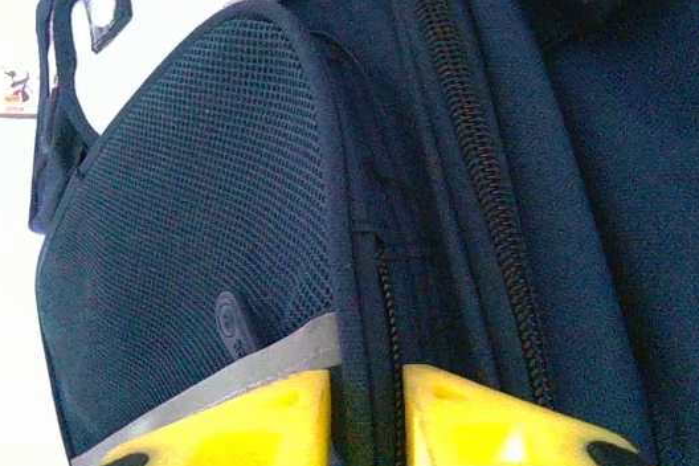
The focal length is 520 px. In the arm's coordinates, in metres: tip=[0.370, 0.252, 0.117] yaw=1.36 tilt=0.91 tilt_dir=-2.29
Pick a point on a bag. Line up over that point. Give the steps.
Bag: at (359, 135)
Where the gripper would land: (365, 392)
Error right in the image ~ -0.020 m
Error up in the image ~ 0.048 m
Image right, in the arm's axes = (cos(yaw), sin(yaw)) = (cos(1.36), sin(1.36)) = (0.209, 0.978)
Image up, in the arm's axes = (-sin(yaw), cos(yaw)) = (-0.978, 0.209)
Move = error right * image right + error up * image up = -0.020 * (0.209, 0.978) + 0.048 * (-0.978, 0.209) = (-0.051, -0.010) m
New position = tip + move = (0.370, 0.252) + (-0.051, -0.010) = (0.319, 0.242) m
Length of the move = sqrt((-0.051)**2 + (-0.010)**2) = 0.052 m
Lined up before moving (within 0.02 m)? 0.052 >= 0.02, so no
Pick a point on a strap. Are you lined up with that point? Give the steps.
Strap: at (313, 348)
Where the gripper would land: (365, 392)
Error right in the image ~ -0.017 m
Error up in the image ~ 0.003 m
Image right, in the arm's axes = (cos(yaw), sin(yaw)) = (cos(1.36), sin(1.36)) = (0.209, 0.978)
Image up, in the arm's axes = (-sin(yaw), cos(yaw)) = (-0.978, 0.209)
Move = error right * image right + error up * image up = -0.017 * (0.209, 0.978) + 0.003 * (-0.978, 0.209) = (-0.006, -0.016) m
New position = tip + move = (0.370, 0.252) + (-0.006, -0.016) = (0.364, 0.236) m
Length of the move = sqrt((-0.006)**2 + (-0.016)**2) = 0.017 m
Lined up (within 0.02 m)? 0.017 < 0.02, so yes
